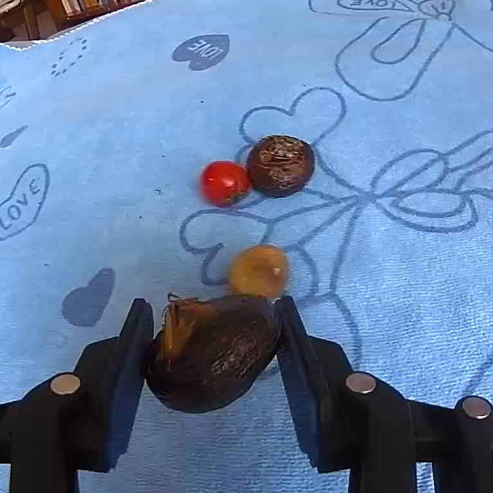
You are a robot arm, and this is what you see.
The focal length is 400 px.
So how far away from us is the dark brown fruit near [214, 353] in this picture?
9.2 centimetres

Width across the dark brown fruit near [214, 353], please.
3.4 centimetres

